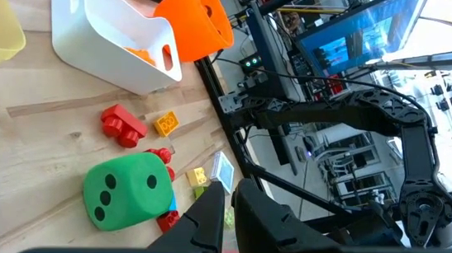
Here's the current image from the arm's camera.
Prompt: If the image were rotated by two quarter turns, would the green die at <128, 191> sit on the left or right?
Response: right

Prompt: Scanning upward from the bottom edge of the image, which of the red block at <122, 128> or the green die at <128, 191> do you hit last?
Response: the red block

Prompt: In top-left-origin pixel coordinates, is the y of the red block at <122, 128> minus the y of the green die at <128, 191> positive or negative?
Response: negative

